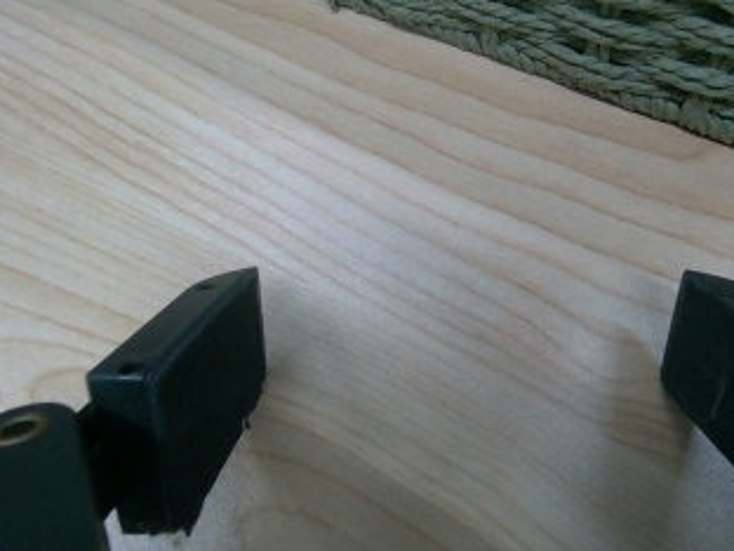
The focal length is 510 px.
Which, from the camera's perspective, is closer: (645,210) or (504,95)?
(645,210)

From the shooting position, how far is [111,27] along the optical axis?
0.16m

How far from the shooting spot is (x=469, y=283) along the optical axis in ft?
0.36

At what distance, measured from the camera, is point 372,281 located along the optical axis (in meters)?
0.11

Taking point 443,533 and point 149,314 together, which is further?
point 149,314

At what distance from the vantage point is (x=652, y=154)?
121mm

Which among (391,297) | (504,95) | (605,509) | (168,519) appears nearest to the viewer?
(168,519)

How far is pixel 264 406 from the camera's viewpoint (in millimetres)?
102

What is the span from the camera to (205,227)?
122 mm

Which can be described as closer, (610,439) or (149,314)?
(610,439)

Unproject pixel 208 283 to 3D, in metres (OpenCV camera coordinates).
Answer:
(-0.024, 0.001, 0.082)

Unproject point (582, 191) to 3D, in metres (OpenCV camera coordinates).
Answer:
(0.051, -0.020, 0.117)

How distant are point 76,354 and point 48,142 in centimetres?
6.2

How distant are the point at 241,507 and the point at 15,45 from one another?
14.9 cm

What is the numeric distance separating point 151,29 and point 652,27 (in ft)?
0.45

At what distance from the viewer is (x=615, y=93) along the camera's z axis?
0.12 meters

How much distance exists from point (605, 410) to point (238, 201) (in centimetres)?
9.3

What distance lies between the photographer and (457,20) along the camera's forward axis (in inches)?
5.33

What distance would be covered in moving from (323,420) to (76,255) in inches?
2.73

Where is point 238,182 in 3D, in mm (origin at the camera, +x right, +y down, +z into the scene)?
(-31, -23, 127)

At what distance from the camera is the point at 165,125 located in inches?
5.43

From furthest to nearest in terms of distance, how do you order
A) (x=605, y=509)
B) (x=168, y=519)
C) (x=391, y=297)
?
1. (x=391, y=297)
2. (x=605, y=509)
3. (x=168, y=519)

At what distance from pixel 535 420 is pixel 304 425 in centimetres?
4.4
